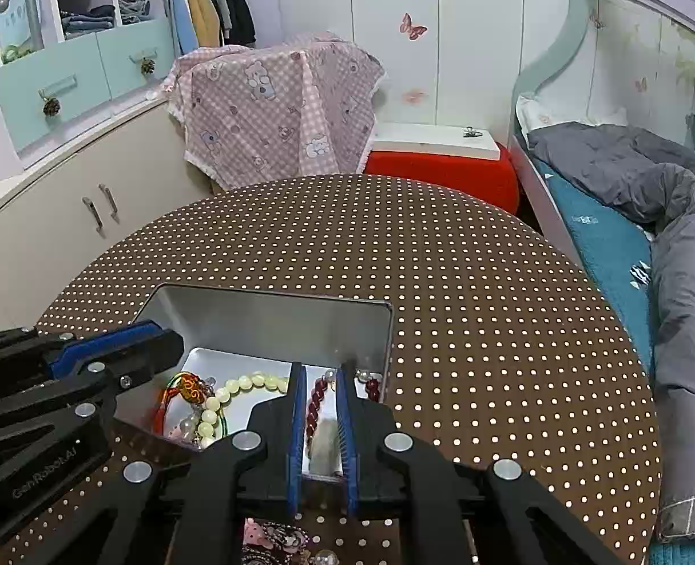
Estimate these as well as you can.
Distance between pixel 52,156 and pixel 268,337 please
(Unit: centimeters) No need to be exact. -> ~83 centimeters
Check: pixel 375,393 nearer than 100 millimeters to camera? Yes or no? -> No
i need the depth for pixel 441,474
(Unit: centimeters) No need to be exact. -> About 6 centimeters.
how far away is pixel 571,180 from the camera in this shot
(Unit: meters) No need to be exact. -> Its depth is about 1.01 meters.
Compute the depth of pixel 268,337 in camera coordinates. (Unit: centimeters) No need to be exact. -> 21 centimeters from the camera.
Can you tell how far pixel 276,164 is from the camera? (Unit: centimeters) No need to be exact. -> I'd say 106 centimeters.
